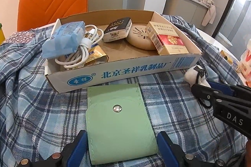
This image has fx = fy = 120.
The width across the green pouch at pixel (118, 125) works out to 7.1 cm.
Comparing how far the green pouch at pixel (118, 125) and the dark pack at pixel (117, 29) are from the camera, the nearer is the green pouch.
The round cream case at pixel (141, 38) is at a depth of 19.3 cm.
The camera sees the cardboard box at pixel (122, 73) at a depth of 14.9 cm.
